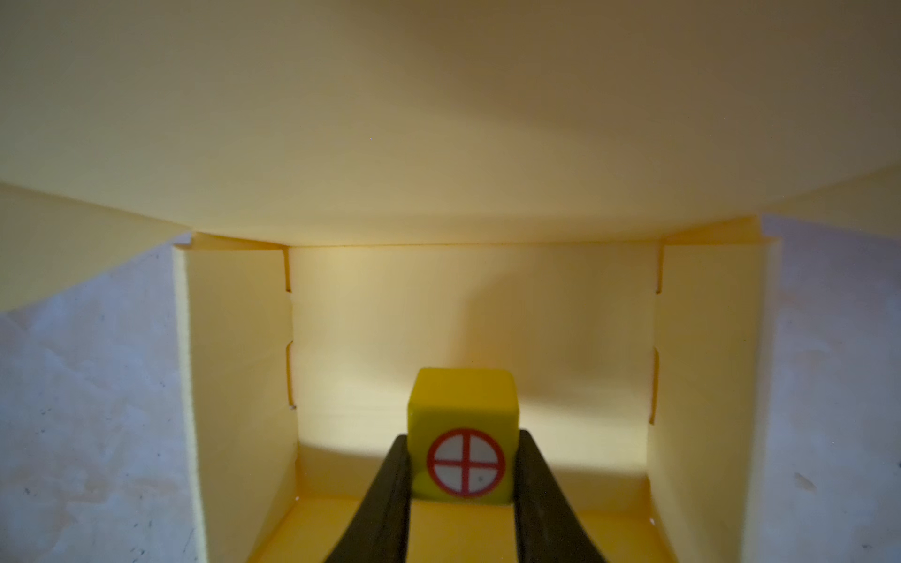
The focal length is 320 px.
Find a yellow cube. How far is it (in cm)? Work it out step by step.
Position in the image: (464, 403)
Edge pixels: (408, 435), (518, 436)
Size in the image = √((518 - 408)² + (436 - 435)²) = 110 px
Physical size ≈ 2.9 cm
Distance from the camera = focal length × physical size / size in the image = 320 × 2.9 / 110 = 8.4 cm
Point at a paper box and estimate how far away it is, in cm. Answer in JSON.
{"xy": [577, 272], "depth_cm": 12.0}
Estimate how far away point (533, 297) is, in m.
0.122
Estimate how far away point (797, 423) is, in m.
0.119
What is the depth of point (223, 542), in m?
0.104
